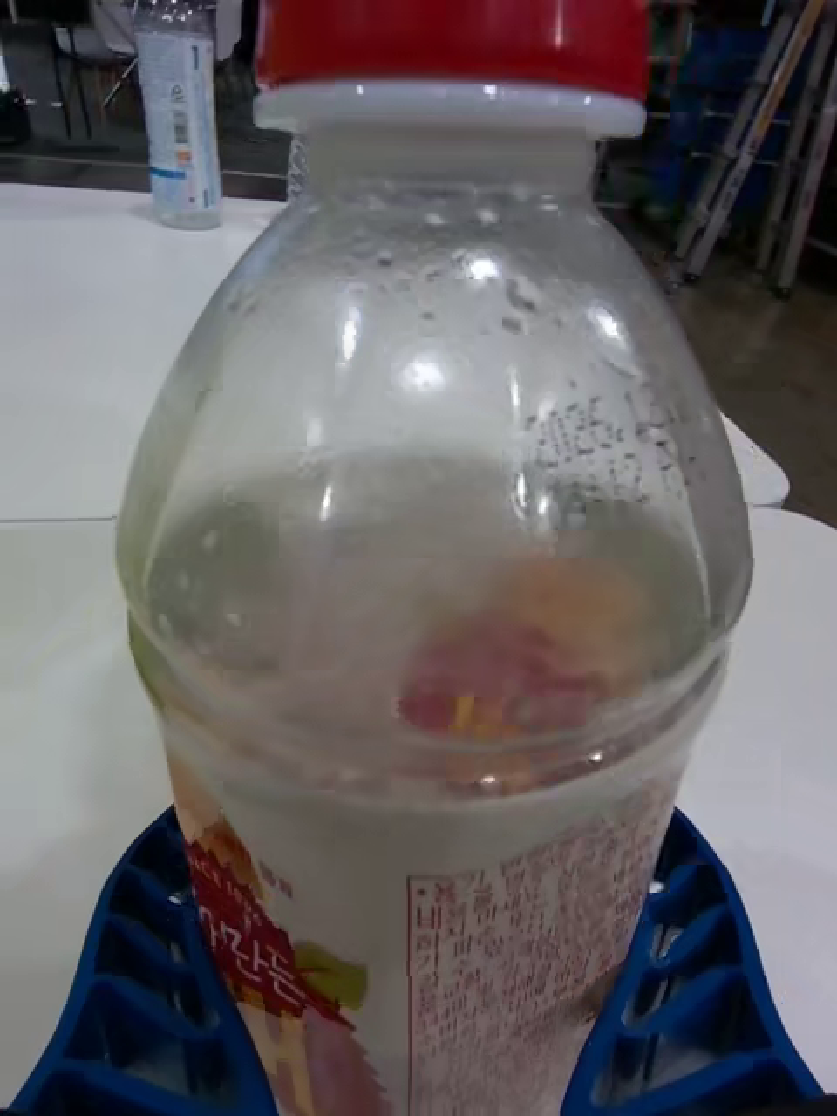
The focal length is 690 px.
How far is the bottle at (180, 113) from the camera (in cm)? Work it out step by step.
True span: about 5.7 cm
Edge pixels: (145, 115), (213, 113)
Span in pixels = sqrt((213 - 145)^2 + (115 - 113)^2) = 68 px
Distance from the camera = focal length * true span / span in pixels = 690 * 5.7 / 68 = 57.8 cm
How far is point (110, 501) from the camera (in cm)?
31.1
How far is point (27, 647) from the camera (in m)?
0.242
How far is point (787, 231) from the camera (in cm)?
331.8
